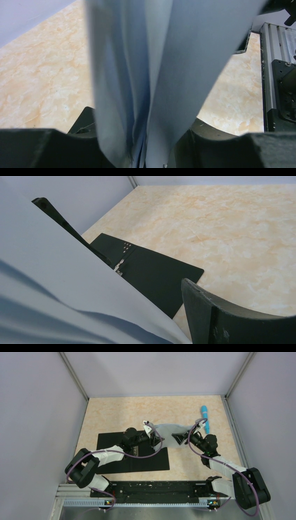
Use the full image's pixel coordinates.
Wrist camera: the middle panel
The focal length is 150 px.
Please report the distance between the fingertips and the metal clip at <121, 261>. 33.4 cm.
